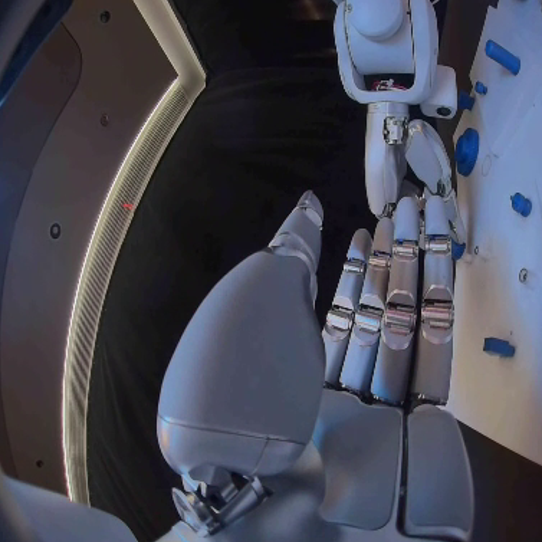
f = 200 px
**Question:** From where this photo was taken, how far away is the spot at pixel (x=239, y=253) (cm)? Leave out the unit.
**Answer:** 75.3

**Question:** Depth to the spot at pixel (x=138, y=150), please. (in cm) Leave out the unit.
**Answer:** 109.3

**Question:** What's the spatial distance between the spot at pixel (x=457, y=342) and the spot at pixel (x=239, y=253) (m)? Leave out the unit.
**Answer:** 0.696

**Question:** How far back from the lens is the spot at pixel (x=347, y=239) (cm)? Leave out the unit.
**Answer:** 59.8

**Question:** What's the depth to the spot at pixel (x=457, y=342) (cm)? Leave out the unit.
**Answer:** 16.2

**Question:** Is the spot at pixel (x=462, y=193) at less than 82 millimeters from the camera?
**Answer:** no

